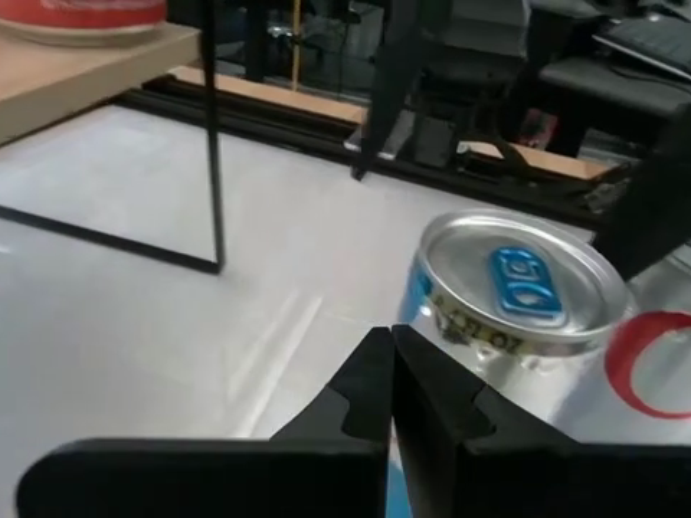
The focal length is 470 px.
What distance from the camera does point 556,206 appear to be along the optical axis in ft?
1.38

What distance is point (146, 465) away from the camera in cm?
3.5

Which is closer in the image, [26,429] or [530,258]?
[530,258]

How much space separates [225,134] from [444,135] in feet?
0.73

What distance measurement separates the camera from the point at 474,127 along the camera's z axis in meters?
0.42

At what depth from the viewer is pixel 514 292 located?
0.11m

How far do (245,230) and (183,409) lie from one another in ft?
0.51

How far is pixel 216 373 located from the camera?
0.24 metres

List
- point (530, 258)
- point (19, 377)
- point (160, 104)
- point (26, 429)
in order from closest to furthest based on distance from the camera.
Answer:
point (530, 258) → point (26, 429) → point (19, 377) → point (160, 104)

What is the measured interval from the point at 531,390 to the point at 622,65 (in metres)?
0.77

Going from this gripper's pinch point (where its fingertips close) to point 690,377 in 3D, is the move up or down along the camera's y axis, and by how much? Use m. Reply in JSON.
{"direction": "down", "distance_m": 0.019}

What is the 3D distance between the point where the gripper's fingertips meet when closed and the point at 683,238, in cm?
8.8

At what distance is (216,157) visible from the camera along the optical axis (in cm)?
25.8

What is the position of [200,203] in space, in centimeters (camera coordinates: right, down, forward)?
(-11.6, -4.4, 37.3)

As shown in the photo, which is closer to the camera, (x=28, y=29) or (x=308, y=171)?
(x=28, y=29)

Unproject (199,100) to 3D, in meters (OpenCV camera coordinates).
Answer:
(-0.162, -0.176, 0.514)

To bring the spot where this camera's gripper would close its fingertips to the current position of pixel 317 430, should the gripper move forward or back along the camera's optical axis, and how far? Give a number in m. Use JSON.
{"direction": "back", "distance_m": 0.050}

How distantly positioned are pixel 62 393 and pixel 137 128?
324 millimetres

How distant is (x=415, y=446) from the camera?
3.11 inches

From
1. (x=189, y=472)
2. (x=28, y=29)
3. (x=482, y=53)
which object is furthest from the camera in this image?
(x=482, y=53)

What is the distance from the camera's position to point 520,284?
0.368ft

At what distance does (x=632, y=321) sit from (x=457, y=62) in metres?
0.28

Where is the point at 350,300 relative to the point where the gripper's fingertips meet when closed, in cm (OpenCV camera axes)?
(-0.6, 0.6, 19.2)

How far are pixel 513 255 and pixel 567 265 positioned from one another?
1.5 centimetres

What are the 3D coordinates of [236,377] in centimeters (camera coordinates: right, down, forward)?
(-5.7, 6.2, 24.2)

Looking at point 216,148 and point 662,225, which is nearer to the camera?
point 662,225

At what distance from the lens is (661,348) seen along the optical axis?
0.509 feet
